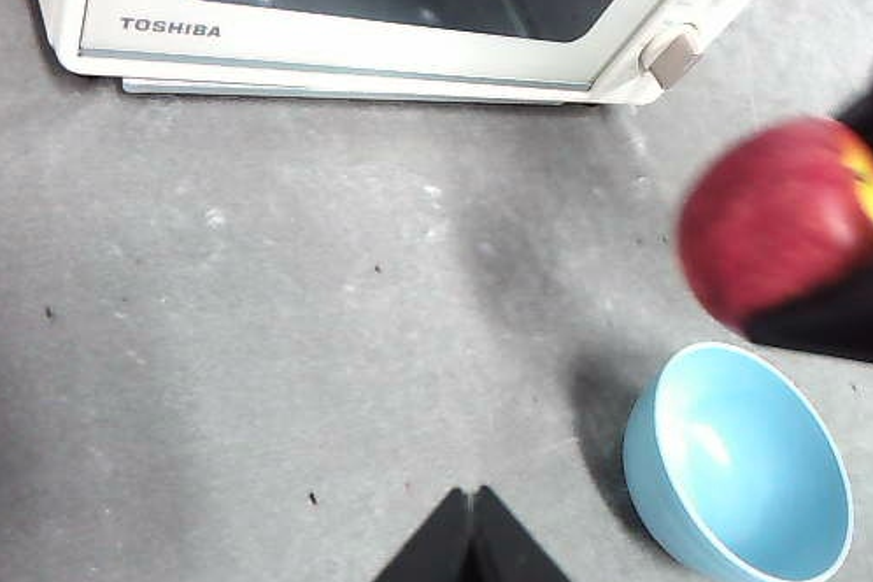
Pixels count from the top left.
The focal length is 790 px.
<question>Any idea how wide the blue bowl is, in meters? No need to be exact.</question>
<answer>approximately 0.11m</answer>
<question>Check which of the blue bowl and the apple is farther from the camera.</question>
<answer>the blue bowl</answer>
